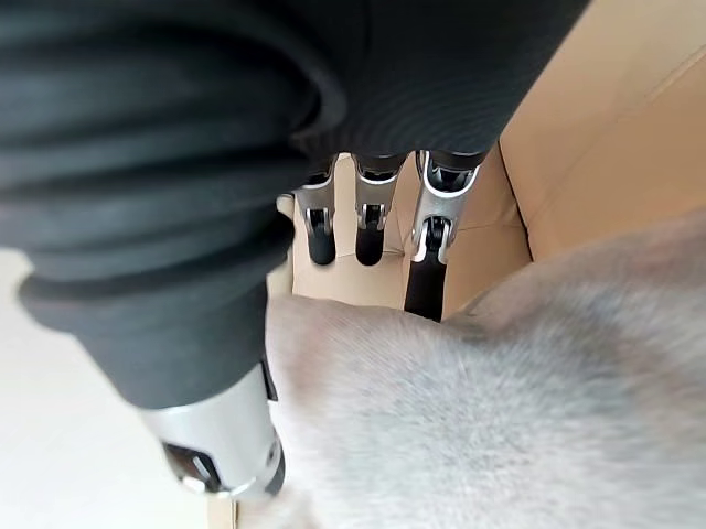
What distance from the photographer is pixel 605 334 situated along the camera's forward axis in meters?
0.101

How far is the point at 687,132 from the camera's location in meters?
0.221

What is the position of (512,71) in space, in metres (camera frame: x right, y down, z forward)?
(0.030, -0.036, 0.058)

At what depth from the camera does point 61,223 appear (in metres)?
0.043

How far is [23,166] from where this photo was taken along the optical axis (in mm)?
40

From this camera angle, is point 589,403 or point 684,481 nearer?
point 684,481

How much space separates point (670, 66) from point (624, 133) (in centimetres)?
5.1

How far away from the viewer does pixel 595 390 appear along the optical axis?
9.3 cm

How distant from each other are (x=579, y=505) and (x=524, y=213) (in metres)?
0.392

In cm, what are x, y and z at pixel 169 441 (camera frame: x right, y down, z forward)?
(-3.7, 3.4, 7.0)

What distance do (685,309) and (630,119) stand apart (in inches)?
9.99

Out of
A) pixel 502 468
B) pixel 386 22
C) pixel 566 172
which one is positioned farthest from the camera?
pixel 566 172

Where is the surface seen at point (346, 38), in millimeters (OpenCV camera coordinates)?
(1, -34, 48)

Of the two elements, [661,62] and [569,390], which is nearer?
[569,390]

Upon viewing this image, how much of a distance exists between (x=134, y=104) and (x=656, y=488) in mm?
120

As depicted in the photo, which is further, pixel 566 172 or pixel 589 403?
pixel 566 172

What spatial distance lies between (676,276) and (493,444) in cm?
7.5

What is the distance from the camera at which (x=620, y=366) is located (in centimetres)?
9.5

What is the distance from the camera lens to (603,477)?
0.080 meters

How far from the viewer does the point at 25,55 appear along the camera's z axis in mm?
34

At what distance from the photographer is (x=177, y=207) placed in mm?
47

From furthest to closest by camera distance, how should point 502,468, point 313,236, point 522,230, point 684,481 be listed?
point 522,230 > point 313,236 > point 502,468 > point 684,481
